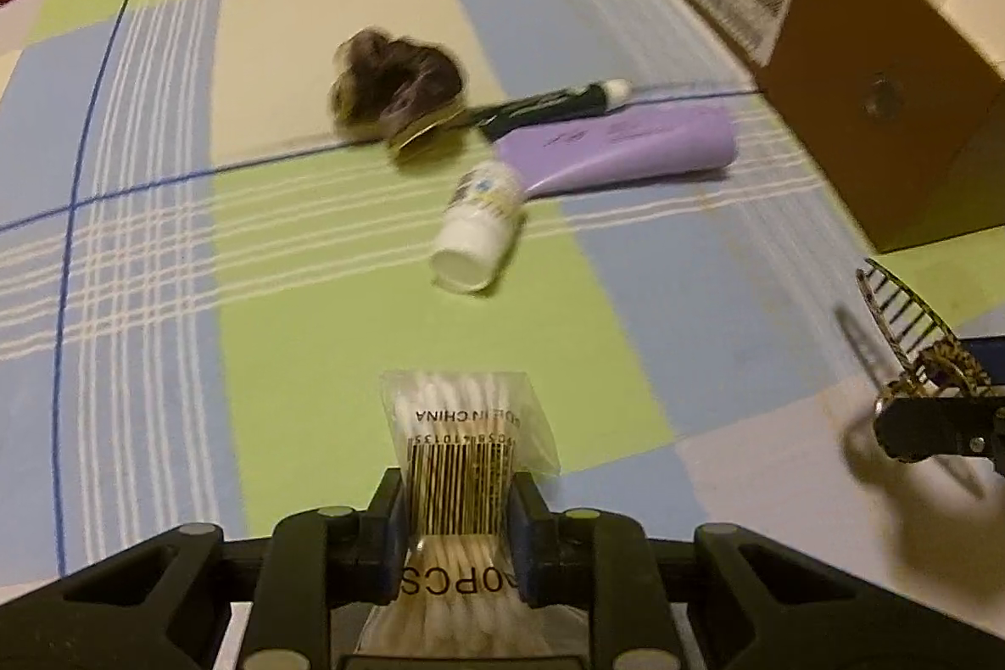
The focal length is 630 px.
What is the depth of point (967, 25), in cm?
40.3
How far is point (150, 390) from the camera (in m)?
0.21
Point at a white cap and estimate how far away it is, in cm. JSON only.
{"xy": [616, 92], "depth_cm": 29.7}
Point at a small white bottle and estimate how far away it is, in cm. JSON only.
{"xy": [480, 225], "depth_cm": 22.8}
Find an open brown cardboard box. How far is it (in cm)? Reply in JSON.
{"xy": [925, 73], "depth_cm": 20.2}
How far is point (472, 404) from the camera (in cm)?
15.4
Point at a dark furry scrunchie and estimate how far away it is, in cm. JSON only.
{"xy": [395, 83], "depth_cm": 26.5}
